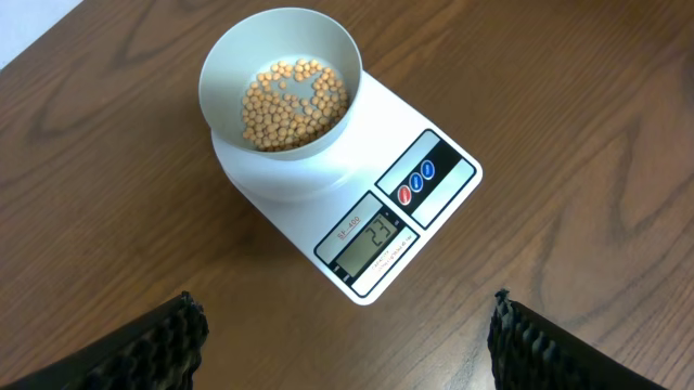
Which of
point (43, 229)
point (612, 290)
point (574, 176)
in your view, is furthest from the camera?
point (43, 229)

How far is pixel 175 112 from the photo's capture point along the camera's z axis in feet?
1.144

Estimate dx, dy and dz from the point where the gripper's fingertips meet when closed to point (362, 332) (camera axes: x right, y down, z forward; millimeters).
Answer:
(11, 76, 185)

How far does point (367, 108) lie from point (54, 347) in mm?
337

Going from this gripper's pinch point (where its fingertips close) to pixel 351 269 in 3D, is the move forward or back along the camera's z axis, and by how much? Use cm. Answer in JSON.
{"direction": "forward", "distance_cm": 18.1}

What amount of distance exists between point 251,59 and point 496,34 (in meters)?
0.233

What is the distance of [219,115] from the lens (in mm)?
266

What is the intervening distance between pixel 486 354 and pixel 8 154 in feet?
1.603

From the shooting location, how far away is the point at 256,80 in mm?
296

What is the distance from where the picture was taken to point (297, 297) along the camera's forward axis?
0.957 feet

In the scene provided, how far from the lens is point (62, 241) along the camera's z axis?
1.063ft

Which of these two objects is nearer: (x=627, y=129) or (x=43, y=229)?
(x=627, y=129)

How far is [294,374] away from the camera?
0.277 meters

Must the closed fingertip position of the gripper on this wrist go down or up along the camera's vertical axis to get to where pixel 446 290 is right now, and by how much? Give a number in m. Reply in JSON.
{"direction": "down", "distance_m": 0.043}

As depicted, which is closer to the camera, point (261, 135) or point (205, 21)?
point (261, 135)

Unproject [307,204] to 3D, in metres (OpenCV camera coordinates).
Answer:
(-0.035, 0.008, 0.287)

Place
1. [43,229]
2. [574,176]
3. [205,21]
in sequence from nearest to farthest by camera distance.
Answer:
[574,176], [43,229], [205,21]

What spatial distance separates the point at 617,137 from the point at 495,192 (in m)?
0.118

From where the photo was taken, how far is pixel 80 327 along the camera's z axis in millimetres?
301

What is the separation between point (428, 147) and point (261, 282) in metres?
0.180

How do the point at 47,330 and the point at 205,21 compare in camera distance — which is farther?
the point at 205,21

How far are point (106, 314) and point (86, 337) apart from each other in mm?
24

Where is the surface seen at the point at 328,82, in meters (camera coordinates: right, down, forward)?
(-0.019, -0.093, 0.292)

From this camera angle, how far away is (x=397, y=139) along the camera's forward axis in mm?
297

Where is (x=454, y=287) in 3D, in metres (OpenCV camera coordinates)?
(0.084, 0.075, 0.283)

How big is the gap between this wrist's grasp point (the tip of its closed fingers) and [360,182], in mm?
200

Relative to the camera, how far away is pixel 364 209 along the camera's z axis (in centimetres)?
28.5
